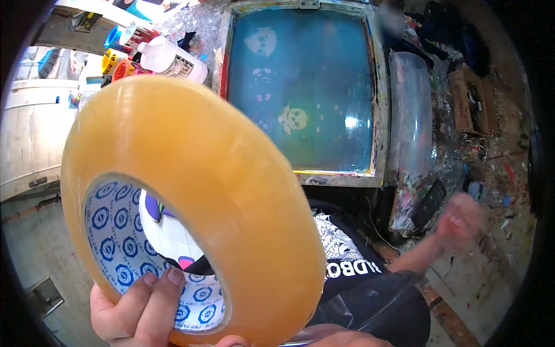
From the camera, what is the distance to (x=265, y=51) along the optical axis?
40.9cm

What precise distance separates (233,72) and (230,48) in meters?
0.08

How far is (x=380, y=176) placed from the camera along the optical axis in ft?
1.28

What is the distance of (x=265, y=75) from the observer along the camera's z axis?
423mm

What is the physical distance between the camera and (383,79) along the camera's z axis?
1.125ft

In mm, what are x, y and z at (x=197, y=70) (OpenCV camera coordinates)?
(-200, -277, 398)

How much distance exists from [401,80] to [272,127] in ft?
1.28

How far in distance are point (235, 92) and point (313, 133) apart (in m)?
0.24

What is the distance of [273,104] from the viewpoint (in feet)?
1.43

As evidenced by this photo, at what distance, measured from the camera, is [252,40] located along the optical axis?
406mm

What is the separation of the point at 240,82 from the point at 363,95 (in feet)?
1.10

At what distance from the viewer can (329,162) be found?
442 mm

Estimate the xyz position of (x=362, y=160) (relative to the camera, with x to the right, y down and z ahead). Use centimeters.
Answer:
(24.2, -3.0, 42.5)

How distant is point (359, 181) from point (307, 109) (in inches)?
8.81

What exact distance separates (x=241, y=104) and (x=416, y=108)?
49.6cm

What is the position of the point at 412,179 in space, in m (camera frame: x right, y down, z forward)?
(0.412, 0.022, 0.395)

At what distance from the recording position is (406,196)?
40.3 cm

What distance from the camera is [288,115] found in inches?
17.13
